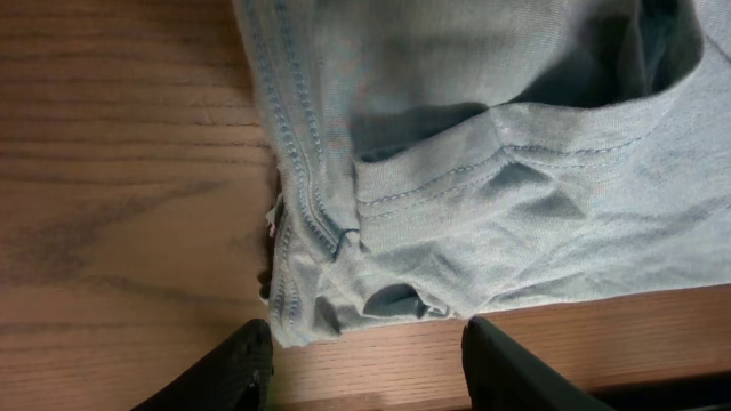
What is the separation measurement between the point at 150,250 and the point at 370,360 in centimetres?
13.8

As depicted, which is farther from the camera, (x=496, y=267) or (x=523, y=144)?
(x=496, y=267)

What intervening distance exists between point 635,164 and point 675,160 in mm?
21

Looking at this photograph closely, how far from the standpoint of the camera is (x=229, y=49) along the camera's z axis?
12.4cm

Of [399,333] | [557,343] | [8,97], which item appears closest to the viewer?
[8,97]

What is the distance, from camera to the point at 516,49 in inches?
4.99

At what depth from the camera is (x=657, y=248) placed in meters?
0.191

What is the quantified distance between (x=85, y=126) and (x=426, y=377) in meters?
0.228

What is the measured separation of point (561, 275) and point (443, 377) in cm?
10.8

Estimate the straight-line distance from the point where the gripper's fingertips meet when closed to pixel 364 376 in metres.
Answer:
0.156

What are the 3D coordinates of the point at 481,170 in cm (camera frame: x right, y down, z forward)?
(4.4, -1.4, 14.4)

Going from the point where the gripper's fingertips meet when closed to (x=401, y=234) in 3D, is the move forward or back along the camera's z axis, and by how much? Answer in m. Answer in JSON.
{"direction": "forward", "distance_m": 0.059}

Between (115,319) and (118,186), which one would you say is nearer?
(118,186)

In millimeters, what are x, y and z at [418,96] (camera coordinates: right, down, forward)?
(18, -39, 132)

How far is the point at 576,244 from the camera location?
0.580 feet

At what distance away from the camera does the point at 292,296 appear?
171 millimetres

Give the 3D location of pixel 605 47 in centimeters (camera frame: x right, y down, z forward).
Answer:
(8.7, -5.8, 13.4)

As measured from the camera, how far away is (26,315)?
172mm

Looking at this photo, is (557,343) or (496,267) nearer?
(496,267)

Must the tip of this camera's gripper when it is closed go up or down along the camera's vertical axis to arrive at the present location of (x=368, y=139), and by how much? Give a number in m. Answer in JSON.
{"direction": "up", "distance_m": 0.058}

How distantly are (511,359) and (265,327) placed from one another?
0.057 m

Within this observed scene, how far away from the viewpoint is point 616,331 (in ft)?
0.807

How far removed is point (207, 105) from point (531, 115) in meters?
0.118

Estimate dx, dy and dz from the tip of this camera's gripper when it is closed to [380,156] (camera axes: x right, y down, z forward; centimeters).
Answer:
(0.6, -5.2, 4.3)

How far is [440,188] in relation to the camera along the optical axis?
14.5 cm

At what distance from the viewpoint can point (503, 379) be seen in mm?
70

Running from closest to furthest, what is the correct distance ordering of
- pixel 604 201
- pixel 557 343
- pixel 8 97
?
pixel 8 97 < pixel 604 201 < pixel 557 343
